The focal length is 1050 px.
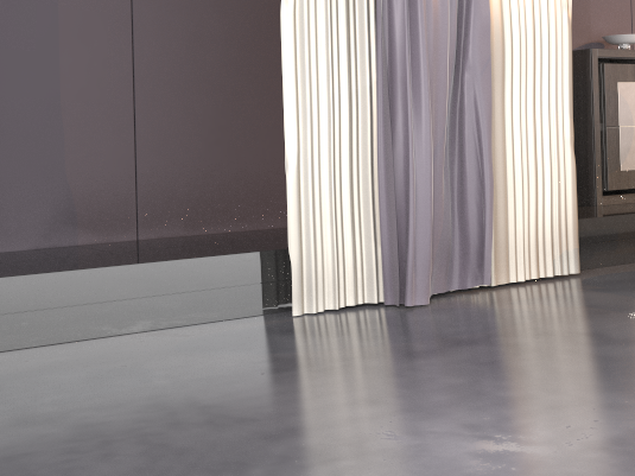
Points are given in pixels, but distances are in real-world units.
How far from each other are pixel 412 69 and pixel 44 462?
2.82m

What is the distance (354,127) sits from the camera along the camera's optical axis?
5.07 m

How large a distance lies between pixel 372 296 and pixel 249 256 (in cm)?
64

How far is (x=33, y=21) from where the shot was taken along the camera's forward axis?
5368 mm

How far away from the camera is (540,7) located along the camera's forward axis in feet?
18.6

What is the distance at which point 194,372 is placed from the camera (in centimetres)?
389

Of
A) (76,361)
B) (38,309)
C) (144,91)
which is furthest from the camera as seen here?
(144,91)

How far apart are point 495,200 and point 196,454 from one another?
3044 millimetres

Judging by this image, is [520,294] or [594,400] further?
[520,294]

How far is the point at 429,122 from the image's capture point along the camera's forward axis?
16.5 feet

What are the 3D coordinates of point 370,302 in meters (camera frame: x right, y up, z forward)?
(0.26, -0.31, 5.16)

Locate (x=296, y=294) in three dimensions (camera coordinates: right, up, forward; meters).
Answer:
(-0.10, -0.26, 4.95)

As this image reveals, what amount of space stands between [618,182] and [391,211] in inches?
108

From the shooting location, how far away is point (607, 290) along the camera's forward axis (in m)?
5.39

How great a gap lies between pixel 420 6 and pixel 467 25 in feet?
1.35

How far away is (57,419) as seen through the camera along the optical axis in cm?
332

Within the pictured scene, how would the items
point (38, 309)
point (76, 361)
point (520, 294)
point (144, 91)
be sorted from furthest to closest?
point (144, 91), point (520, 294), point (38, 309), point (76, 361)

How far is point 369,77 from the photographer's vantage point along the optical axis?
5063 millimetres

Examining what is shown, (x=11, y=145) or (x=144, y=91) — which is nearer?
(x=11, y=145)

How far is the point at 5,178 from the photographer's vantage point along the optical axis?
17.6ft

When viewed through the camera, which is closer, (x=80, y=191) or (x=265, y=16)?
(x=80, y=191)

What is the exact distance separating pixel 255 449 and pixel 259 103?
345 cm

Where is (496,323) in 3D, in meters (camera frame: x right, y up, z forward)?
(0.78, -0.37, 4.59)
